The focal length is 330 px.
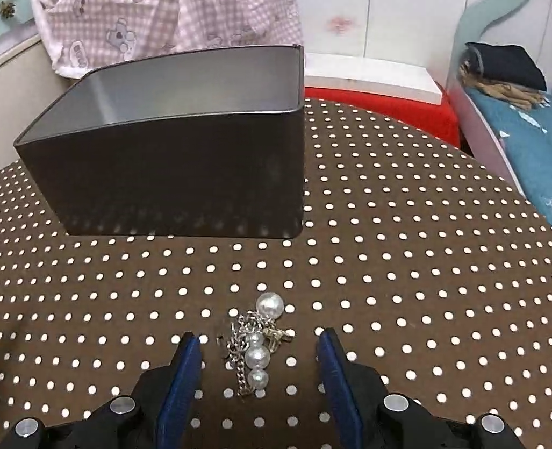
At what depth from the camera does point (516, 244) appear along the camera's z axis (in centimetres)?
15.7

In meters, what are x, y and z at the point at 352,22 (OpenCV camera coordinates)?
(0.325, -0.849, 1.181)

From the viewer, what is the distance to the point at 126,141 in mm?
126

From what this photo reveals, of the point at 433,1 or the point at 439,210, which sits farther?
the point at 433,1

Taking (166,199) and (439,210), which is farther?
(439,210)

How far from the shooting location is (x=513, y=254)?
0.500 ft

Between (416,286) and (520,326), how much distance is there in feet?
0.20

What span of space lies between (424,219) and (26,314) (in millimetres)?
223

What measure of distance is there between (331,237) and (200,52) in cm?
13.7

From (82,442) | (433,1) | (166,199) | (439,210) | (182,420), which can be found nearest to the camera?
(82,442)

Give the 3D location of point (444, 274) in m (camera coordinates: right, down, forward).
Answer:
(0.082, 0.022, 0.146)

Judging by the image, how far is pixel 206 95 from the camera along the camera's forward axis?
155 mm

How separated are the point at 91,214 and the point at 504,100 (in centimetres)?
131.9

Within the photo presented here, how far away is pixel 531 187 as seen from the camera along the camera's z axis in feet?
2.12

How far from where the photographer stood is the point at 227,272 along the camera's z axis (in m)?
0.15

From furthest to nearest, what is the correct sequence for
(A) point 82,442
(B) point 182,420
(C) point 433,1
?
(C) point 433,1 > (B) point 182,420 > (A) point 82,442

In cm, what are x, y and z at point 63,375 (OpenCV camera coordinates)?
(-9.4, 6.5, 11.4)

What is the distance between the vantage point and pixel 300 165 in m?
0.14

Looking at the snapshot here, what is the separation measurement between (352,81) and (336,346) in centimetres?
115.7

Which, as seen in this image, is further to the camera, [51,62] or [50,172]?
[51,62]

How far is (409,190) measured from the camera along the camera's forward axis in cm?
18.8

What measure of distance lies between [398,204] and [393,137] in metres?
0.07

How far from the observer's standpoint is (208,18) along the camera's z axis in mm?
635
